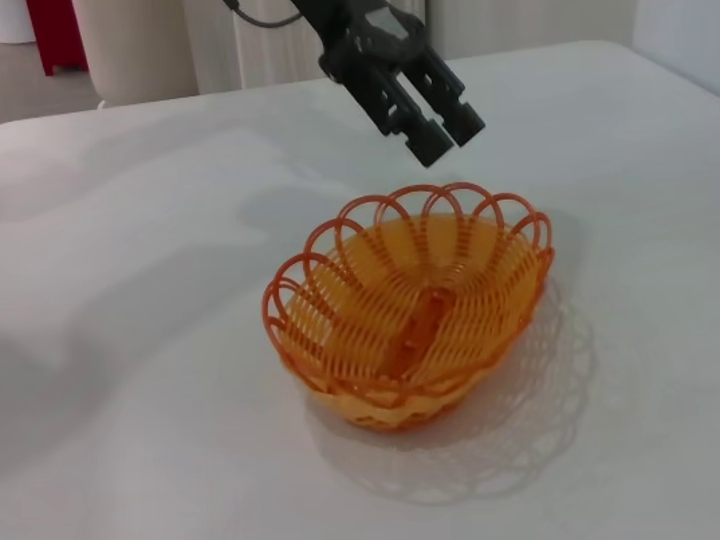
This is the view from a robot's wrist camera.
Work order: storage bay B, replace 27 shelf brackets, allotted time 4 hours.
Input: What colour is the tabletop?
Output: White
Input: Camera-to-point at 6,239 range? No need to be exact.
Output: 51 cm.
Input: what is distance of the point at 539,173 to the camera
No need to be exact.
Output: 54 cm.
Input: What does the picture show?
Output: An empty orange woven basket with a looped rim sits on a white surface, with a dark gripper above it.
Input: In this picture, how far from the camera is the point at 137,23? No need to be exact.
Output: 176 cm.
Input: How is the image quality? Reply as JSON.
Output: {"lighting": "bright, with soft shadows", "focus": "slightly soft"}
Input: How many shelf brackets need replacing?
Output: The work order calls for 27 shelf brackets to be replaced.
Input: Tell me by how much the point at 70,31 is farther from the camera than the point at 353,152. No need to be exact.
Output: 166 cm.
